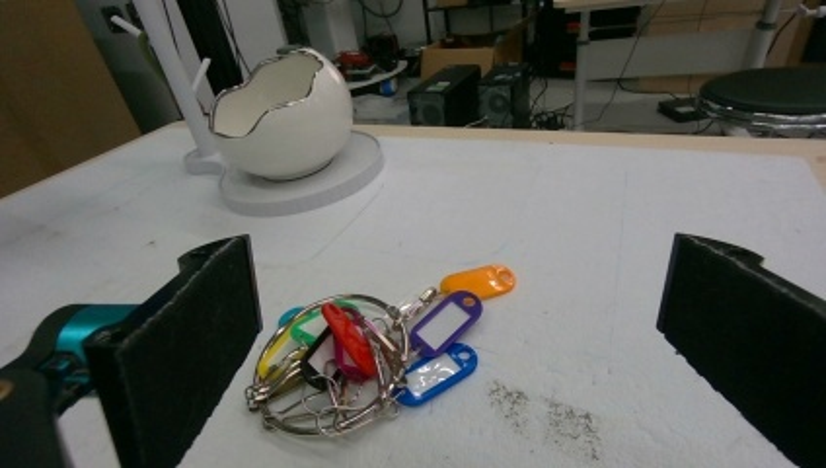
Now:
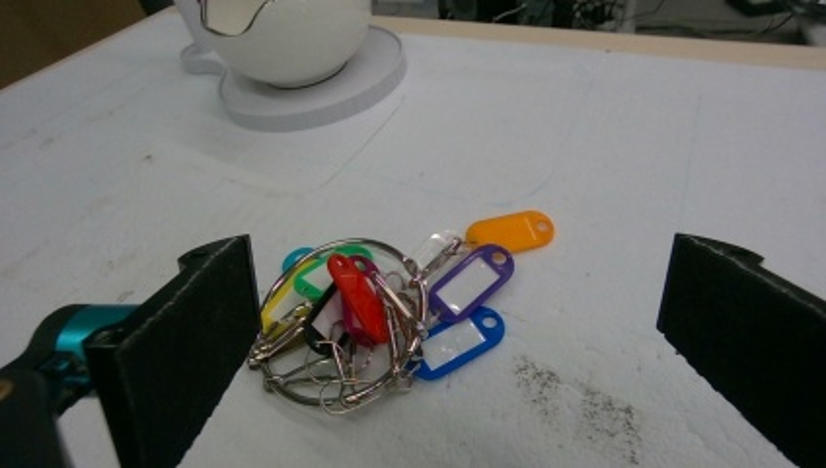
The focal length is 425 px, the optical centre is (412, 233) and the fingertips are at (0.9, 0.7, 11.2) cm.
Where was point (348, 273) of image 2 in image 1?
[339, 319]
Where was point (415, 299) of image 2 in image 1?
[398, 338]
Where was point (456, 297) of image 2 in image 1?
[434, 335]
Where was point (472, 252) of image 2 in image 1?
[446, 298]
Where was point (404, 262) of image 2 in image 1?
[387, 309]
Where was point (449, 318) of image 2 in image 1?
[428, 353]
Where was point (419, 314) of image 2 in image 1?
[403, 349]
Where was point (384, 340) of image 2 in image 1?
[373, 373]
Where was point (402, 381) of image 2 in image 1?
[389, 407]
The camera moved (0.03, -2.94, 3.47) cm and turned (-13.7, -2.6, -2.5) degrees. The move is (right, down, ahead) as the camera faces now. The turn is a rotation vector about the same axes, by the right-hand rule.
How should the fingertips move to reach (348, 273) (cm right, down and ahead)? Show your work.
Match in image 1: (339, 319)
Lens distortion: small
Without the rotation = (339, 319) rotated by (13.7, 2.6, 2.5) degrees = (359, 213)
Disparity in y = 213 - 273 = -60 px
Pixels from centre = 213 - 233 = -20 px
Depth = (focal length * move down - pixels from centre * move ahead) / disparity = (425 * (-2.94) - (-20) * 3.47) / (-60) = (-1249.5 - (-69.4)) / (-60) = -1180.1 / (-60) = 19.7 cm
Right of the camera = (x - centre x) * depth / focal length = (348 - 412) * 19.7 / 425 = -3.0 cm
Down from the camera = (y - centre y) * depth / focal length = (273 - 233) * 19.7 / 425 = 1.9 cm
From the fingertips = (right, down, depth) - fingertips = (-3.0, 1.9, 19.7) - (0.9, 0.7, 11.2) = (-3.9, 1.2, 8.5) cm
Would the fingertips close on that exact spot? no
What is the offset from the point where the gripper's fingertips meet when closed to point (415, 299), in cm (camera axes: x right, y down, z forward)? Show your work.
Match in image 1: (398, 338)
Lens distortion: small
Without the rotation = (398, 338) rotated by (13.7, 2.6, 2.5) degrees = (415, 234)
Disparity in y = 234 - 299 = -65 px
Pixels from centre = 234 - 233 = 1 px
Depth = (focal length * move down - pixels from centre * move ahead) / disparity = (425 * (-2.94) - 1 * 3.47) / (-65) = (-1249.5 - 3.47) / (-65) = -1252.97 / (-65) = 19.3 cm
Right of the camera = (x - centre x) * depth / focal length = (415 - 412) * 19.3 / 425 = 0.1 cm
Down from the camera = (y - centre y) * depth / focal length = (299 - 233) * 19.3 / 425 = 3.0 cm
From the fingertips = (right, down, depth) - fingertips = (0.1, 3.0, 19.3) - (0.9, 0.7, 11.2) = (-0.8, 2.3, 8.1) cm
Would the fingertips close on that exact spot? no
